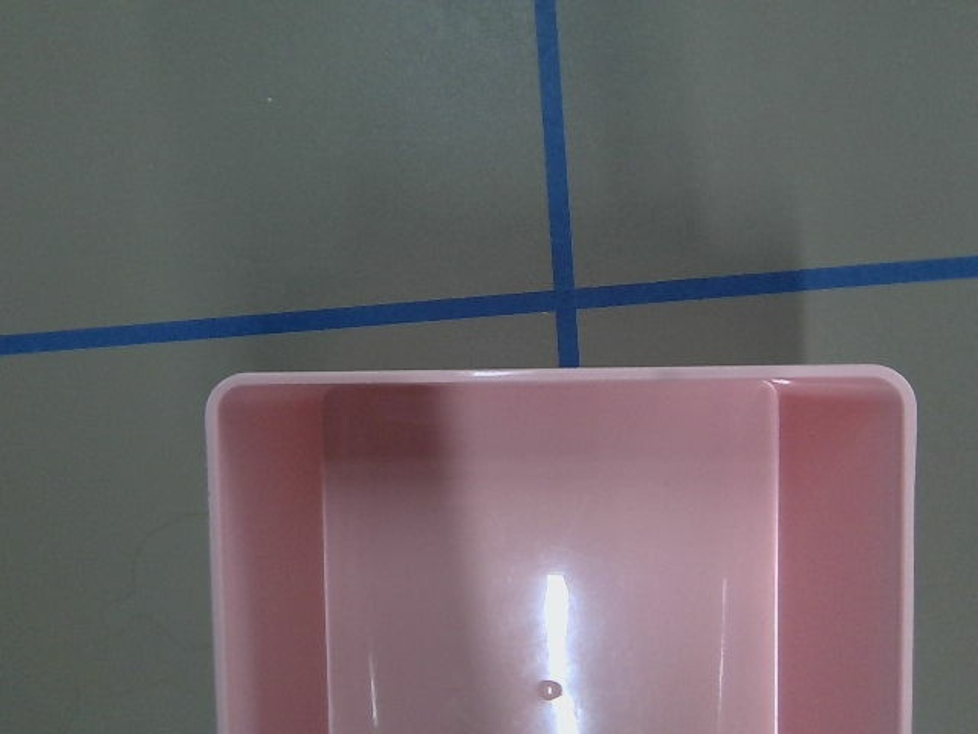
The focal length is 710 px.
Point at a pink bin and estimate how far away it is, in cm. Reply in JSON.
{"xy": [541, 551], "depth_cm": 34.8}
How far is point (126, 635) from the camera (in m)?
0.367
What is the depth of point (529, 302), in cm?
34.6
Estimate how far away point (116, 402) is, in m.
0.361
